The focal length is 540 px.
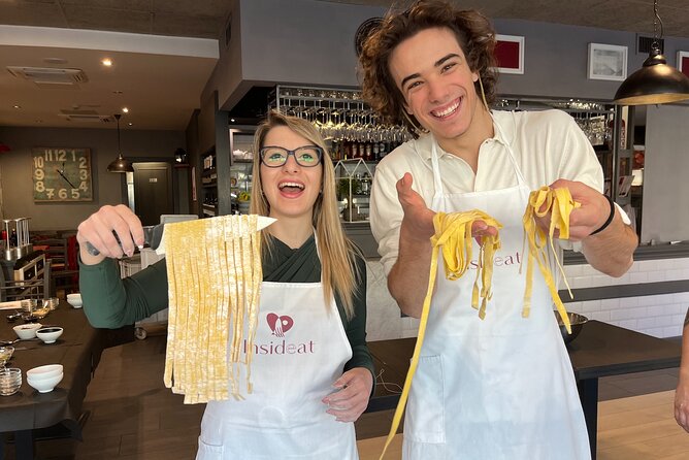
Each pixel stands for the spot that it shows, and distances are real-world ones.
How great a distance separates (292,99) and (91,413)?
3041mm

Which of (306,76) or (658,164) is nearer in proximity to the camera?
(306,76)

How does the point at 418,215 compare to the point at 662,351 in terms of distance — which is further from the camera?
the point at 662,351

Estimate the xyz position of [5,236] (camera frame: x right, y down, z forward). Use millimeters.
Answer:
(-4785, 95, 7621)

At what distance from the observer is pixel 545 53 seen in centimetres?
537

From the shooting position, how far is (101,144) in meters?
12.1

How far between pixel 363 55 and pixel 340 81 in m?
3.19

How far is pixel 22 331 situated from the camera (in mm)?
2822

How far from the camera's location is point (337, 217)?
1.63 metres

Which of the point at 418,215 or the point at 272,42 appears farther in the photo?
the point at 272,42

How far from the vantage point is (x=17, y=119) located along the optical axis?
1031cm

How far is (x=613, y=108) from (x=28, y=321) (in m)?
5.74

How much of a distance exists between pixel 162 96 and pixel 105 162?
4.60 metres

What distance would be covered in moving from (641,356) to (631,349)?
119 millimetres

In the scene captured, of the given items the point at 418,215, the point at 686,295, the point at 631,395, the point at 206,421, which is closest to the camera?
the point at 418,215

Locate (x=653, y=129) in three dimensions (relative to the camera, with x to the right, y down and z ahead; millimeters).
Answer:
(3410, -1110, 5957)

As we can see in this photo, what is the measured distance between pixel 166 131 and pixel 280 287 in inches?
470

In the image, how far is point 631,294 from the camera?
5.28 metres

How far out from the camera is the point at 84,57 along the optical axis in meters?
5.87

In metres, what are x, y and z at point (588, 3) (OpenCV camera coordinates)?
(2.15, -2.00, 4.77)

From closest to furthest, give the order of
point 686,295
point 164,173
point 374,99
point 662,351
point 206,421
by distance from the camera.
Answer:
point 206,421, point 374,99, point 662,351, point 686,295, point 164,173

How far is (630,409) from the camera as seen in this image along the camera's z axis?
155 inches

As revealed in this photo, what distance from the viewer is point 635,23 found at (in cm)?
535
